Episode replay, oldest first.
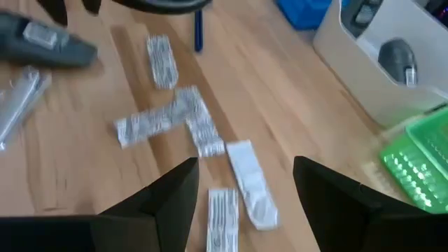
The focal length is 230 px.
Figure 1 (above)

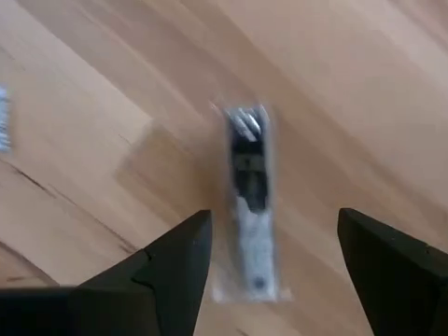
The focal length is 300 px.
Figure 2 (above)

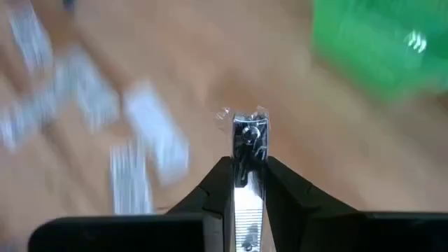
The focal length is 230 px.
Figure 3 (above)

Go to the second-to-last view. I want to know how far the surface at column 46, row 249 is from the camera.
15 cm
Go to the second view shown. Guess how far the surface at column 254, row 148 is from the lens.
13 cm
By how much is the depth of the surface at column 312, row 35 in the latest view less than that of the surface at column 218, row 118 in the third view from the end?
4 cm
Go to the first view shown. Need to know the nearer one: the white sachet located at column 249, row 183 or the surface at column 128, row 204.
The surface at column 128, row 204
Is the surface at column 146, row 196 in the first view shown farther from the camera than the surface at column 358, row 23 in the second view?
No
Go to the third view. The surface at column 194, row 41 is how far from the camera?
22 cm
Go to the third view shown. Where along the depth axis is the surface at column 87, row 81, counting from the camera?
21 cm
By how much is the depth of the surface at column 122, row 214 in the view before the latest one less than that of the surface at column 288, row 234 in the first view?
7 cm
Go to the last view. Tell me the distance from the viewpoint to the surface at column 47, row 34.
23 cm
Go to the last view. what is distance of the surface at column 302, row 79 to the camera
21 cm
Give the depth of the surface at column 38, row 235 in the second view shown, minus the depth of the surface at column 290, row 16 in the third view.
-8 cm
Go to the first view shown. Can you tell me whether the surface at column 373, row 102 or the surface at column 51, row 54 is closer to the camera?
The surface at column 51, row 54
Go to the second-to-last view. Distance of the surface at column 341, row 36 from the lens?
12 cm
